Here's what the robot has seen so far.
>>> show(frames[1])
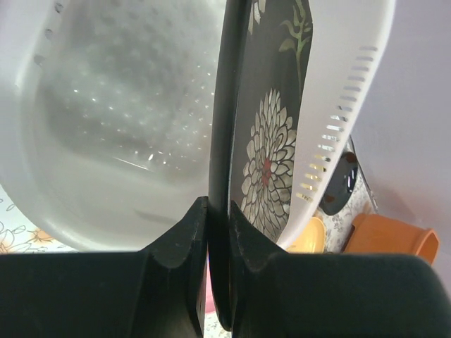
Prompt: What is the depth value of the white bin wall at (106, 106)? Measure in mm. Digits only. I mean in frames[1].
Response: 276

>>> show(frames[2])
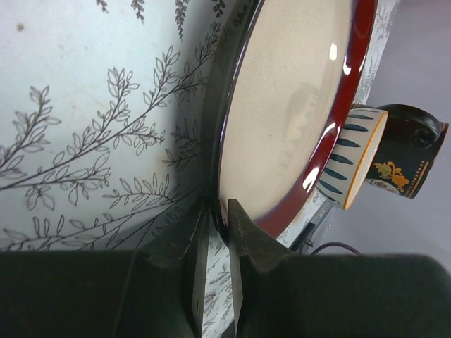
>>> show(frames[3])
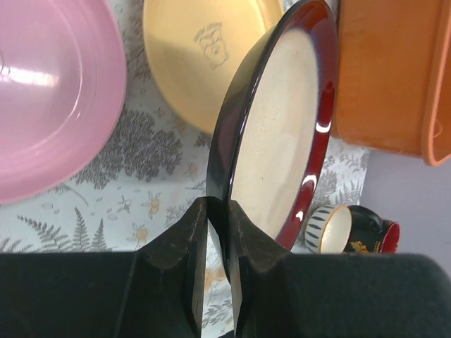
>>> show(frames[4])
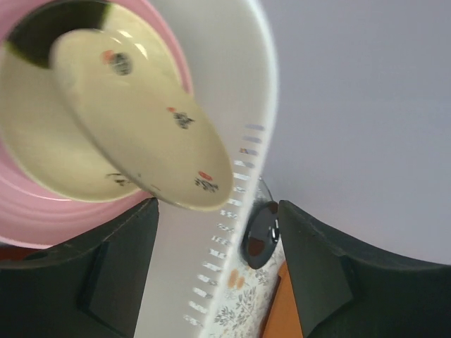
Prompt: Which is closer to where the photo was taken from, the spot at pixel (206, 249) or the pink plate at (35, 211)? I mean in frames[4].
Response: pink plate at (35, 211)

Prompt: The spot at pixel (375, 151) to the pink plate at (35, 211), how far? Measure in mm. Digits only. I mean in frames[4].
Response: 386

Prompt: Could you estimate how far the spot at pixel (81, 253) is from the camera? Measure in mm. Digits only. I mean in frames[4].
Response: 75

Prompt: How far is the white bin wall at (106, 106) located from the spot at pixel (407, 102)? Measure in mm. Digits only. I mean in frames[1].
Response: 472

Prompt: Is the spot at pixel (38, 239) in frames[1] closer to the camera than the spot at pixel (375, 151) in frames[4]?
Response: Yes

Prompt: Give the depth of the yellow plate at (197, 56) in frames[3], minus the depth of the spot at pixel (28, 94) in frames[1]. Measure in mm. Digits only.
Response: 181

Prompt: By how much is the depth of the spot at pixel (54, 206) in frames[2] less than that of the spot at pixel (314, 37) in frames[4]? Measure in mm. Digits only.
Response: 186

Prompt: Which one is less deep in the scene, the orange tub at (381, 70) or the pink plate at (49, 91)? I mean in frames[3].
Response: pink plate

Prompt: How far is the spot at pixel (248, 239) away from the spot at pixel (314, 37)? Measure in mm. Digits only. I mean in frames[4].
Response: 392

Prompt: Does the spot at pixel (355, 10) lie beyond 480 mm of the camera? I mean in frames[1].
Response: No

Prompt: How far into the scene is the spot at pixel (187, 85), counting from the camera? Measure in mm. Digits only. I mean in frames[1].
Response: 319

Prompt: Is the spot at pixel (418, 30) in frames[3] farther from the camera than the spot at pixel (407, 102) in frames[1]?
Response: No

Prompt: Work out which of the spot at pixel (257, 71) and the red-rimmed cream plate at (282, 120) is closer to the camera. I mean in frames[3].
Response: spot at pixel (257, 71)

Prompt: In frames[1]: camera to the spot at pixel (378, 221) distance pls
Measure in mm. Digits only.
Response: 743

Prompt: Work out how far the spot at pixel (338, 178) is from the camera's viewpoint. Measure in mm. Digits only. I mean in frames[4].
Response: 468

